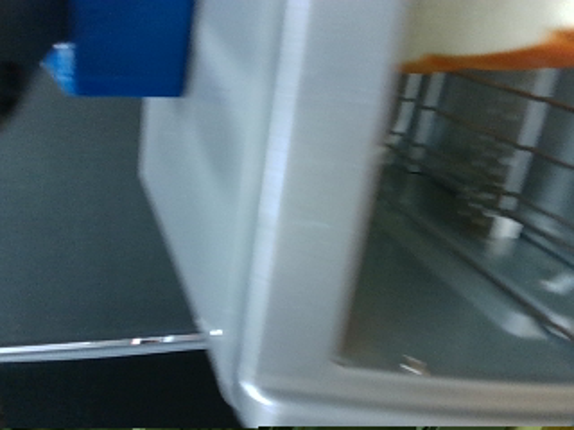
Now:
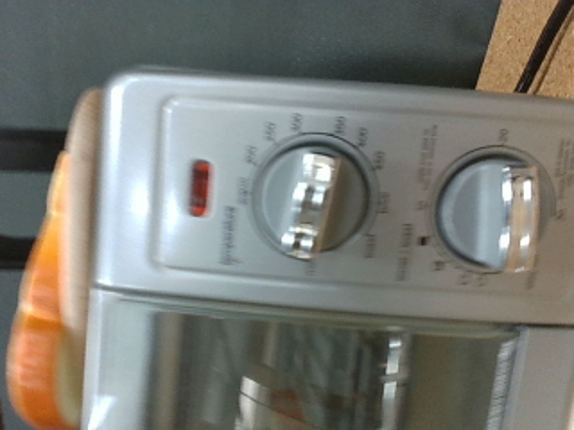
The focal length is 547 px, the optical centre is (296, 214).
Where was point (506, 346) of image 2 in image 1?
out of view
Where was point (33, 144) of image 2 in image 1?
out of view
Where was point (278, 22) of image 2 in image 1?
out of view
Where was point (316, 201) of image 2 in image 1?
out of view
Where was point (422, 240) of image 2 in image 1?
out of view
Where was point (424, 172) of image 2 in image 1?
out of view
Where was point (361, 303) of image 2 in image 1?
out of view
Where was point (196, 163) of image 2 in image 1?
out of view
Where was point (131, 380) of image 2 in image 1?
out of view
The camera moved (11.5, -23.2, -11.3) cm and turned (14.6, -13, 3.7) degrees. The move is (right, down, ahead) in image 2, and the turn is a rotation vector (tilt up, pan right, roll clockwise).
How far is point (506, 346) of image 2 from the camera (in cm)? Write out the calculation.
Match in image 1: out of view, so can't triangulate
Depth by eye ~ 20.0 cm
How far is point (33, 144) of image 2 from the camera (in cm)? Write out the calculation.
Match in image 1: out of view, so can't triangulate
Depth by eye ~ 33.6 cm
